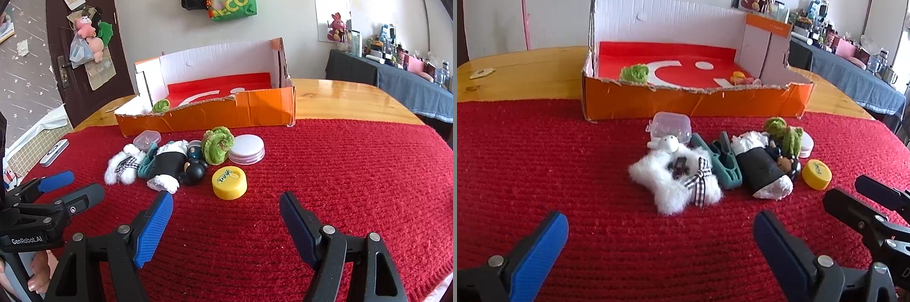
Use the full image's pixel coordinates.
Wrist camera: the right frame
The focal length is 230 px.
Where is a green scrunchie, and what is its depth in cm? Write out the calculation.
Pixel: (635, 72)
Opposite edges: (621, 71), (648, 75)
Apparent size = √((648 − 621)² + (75 − 71)²) = 27 px
Physical size ≈ 3.2 cm
Depth = focal length × physical size / apparent size = 230 × 3.2 / 27 = 27.3 cm
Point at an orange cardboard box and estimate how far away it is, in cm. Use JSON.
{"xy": [697, 103], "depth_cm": 21.3}
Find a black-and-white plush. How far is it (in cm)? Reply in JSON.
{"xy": [762, 168], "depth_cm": 15.9}
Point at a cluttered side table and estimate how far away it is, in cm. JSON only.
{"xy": [846, 64], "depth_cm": 81.2}
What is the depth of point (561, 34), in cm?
116.8
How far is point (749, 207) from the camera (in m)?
0.152
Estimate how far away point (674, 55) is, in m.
0.387
